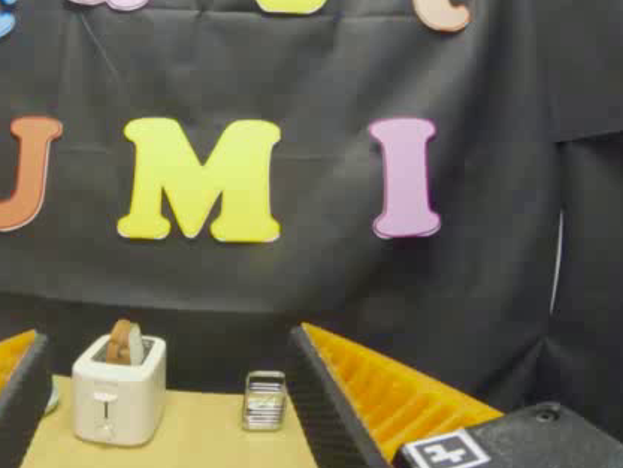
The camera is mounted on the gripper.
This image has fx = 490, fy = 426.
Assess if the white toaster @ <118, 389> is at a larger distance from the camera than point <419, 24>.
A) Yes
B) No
B) No
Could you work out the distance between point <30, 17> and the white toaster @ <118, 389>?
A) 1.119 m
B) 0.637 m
A) 1.119 m
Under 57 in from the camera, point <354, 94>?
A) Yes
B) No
A) Yes
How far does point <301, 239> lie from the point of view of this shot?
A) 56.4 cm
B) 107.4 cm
B) 107.4 cm
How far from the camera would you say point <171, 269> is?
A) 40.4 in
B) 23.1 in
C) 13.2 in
A) 40.4 in
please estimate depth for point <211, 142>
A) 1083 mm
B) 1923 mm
A) 1083 mm
